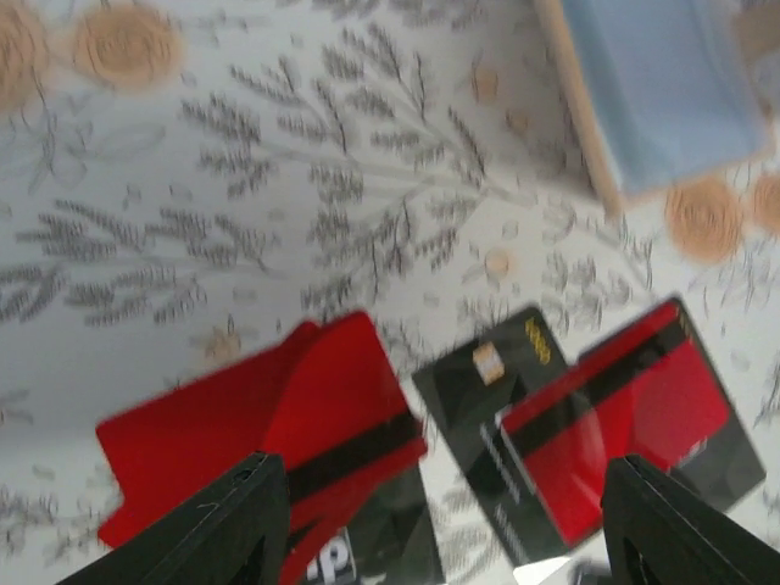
Query: Mirror this picture across its vertical midline: is the tan cover at column 772, row 24 now left or right of centre? Format: JSON
Result: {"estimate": "left"}
Query: Which vertical rule-of-thirds line is the tan cover at column 772, row 24 farther from: left or right? Format: JSON
Result: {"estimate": "left"}
